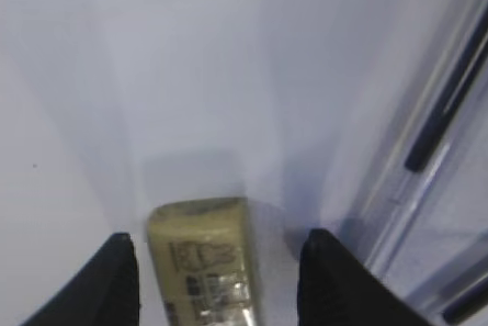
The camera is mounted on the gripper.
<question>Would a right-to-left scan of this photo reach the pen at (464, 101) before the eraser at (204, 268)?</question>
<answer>Yes.</answer>
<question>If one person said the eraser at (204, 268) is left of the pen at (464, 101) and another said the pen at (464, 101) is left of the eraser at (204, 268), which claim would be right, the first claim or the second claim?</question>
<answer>The first claim.</answer>
